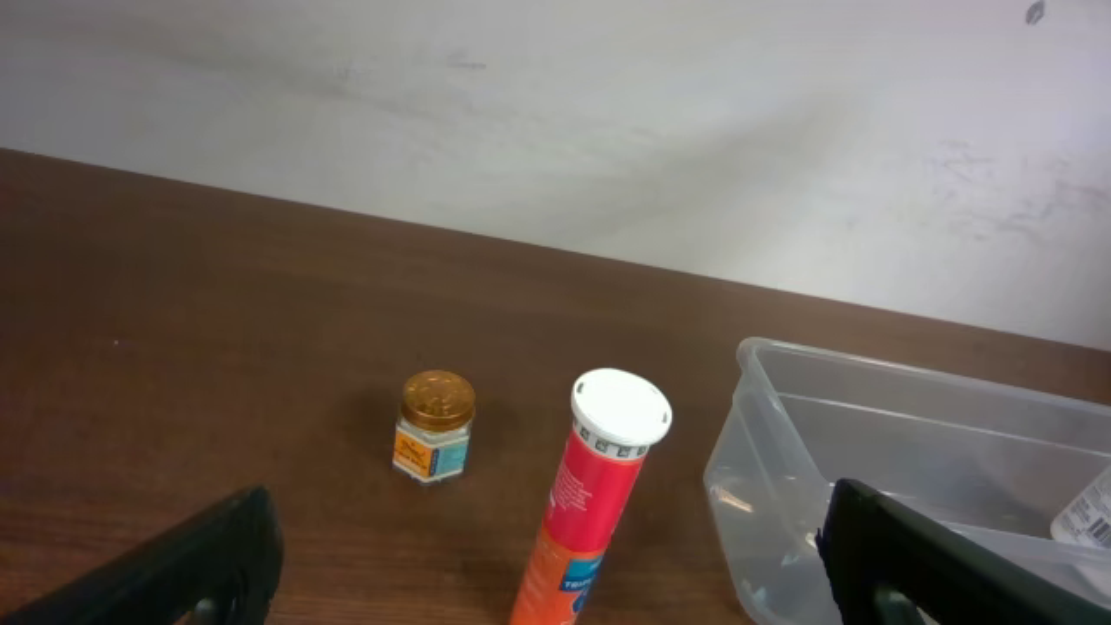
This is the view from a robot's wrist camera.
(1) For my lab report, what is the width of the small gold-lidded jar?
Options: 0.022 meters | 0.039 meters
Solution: 0.039 meters
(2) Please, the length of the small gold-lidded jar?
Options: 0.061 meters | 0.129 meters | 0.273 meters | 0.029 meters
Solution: 0.061 meters
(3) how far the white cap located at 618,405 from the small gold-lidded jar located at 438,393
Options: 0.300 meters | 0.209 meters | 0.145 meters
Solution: 0.145 meters
